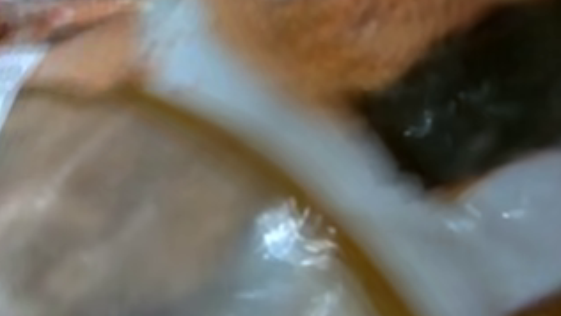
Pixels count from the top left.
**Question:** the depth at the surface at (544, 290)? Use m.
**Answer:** 0.075 m

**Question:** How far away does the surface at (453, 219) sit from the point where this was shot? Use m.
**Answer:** 0.076 m

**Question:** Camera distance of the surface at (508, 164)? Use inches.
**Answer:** 2.9 in

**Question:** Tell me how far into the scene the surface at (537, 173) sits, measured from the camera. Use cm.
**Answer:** 7.4 cm

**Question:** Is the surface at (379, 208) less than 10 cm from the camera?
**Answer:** yes

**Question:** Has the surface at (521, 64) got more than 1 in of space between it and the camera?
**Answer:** yes

